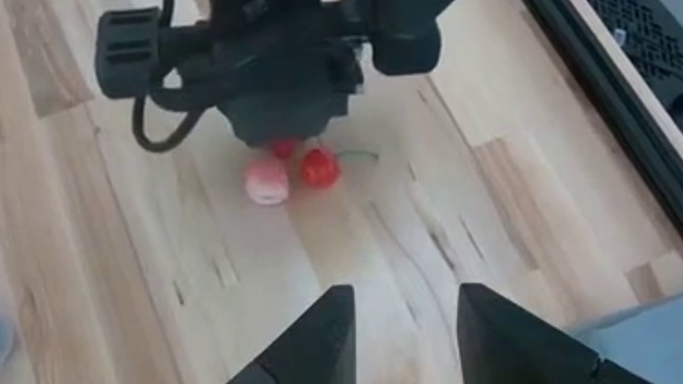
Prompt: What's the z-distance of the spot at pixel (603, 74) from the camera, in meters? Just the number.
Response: 0.410

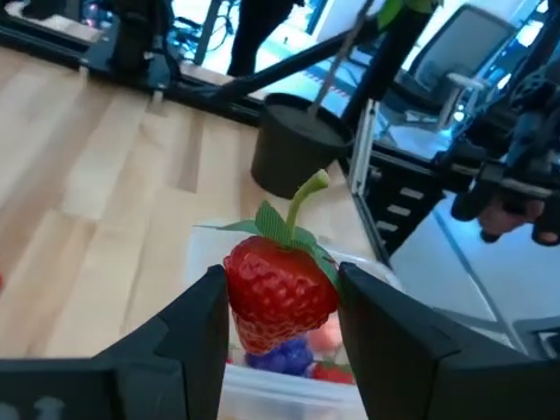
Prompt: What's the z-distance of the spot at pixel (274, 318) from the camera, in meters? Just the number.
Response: 0.096

